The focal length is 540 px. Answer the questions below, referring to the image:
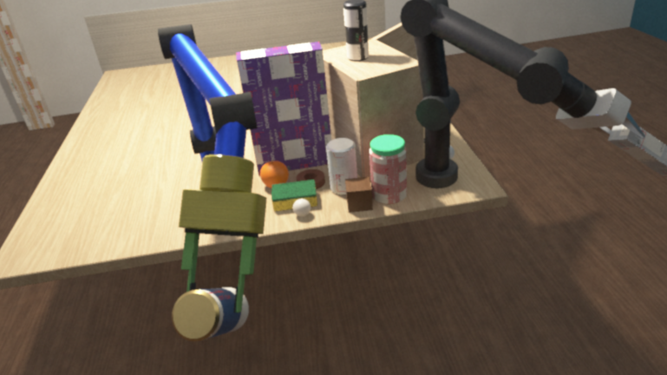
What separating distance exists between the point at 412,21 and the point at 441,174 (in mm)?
359

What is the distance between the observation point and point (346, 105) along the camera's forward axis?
128.2cm

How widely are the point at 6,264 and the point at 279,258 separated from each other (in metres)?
1.090

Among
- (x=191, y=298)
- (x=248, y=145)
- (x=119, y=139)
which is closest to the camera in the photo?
(x=191, y=298)

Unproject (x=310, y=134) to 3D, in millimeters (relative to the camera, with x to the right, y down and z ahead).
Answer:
(-58, -131, 1349)

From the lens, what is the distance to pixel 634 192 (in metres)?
2.296

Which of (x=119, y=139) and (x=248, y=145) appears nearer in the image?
(x=248, y=145)

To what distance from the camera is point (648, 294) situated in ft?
5.887

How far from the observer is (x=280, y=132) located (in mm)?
1331

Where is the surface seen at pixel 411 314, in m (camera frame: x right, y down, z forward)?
(0.266, 0.432, 1.819)

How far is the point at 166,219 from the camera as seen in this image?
125.4 centimetres

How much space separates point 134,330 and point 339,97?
1151mm

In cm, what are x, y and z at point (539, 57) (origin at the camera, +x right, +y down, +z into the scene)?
(35.8, -22.6, 92.8)

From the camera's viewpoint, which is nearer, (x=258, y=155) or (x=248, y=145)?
(x=258, y=155)

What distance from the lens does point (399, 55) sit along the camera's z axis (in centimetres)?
130.2

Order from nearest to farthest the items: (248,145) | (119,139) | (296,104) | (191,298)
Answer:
1. (191,298)
2. (296,104)
3. (248,145)
4. (119,139)

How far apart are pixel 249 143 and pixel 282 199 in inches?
14.64

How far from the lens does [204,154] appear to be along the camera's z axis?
3.972 feet

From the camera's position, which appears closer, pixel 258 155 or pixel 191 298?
pixel 191 298

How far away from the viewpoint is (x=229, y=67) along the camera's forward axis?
209.9cm

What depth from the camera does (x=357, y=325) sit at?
1.802m

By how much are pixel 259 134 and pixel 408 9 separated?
0.472 m

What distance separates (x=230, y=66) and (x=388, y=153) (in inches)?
45.49
